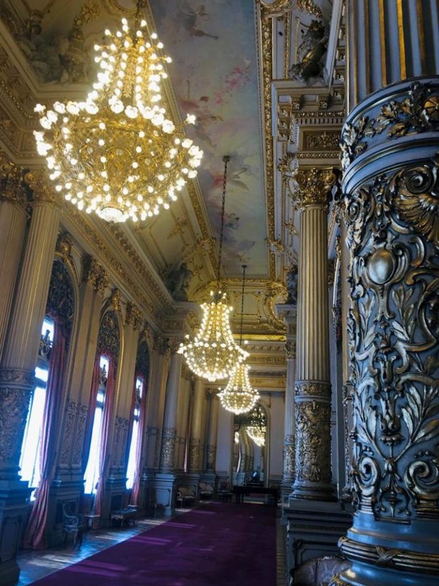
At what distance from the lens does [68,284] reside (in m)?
9.55

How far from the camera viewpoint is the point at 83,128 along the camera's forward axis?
5.16m

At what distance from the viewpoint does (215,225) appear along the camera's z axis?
579 inches

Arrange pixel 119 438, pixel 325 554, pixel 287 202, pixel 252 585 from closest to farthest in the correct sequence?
pixel 325 554, pixel 252 585, pixel 287 202, pixel 119 438

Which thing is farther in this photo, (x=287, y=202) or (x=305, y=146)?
(x=287, y=202)

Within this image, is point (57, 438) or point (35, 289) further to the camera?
point (57, 438)

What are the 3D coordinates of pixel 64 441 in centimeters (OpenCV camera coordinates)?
(-283, 271, 919)

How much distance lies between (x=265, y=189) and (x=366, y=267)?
9.97 m

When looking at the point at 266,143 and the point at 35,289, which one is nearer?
the point at 35,289

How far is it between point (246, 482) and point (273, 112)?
20508mm

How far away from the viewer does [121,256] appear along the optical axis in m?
12.2

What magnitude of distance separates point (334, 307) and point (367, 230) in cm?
663

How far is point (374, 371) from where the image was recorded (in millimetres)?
1415

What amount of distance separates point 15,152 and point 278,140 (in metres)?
3.98

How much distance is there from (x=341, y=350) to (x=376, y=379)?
688cm

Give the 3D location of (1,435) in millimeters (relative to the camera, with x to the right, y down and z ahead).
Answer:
(-2820, 1840, 6504)

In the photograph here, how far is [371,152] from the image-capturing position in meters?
1.56

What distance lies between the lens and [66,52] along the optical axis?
24.1ft

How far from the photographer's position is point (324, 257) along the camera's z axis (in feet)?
21.4

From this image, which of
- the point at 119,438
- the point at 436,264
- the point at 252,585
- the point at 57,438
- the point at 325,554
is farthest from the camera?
the point at 119,438

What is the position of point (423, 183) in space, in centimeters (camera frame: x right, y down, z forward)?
(58, -31, 144)

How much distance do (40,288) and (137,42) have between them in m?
3.67

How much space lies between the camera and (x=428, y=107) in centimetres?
148
